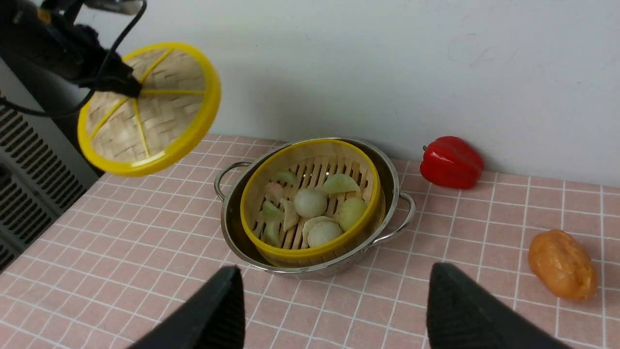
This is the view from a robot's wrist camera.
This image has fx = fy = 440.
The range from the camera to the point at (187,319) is 8.8 centimetres.
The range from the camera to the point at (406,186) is 73.6 centimetres.
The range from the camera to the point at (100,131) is 59.3 centimetres.
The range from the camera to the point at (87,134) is 59.6 centimetres.
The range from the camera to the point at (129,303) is 70.6 centimetres.
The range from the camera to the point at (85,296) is 73.8 centimetres.
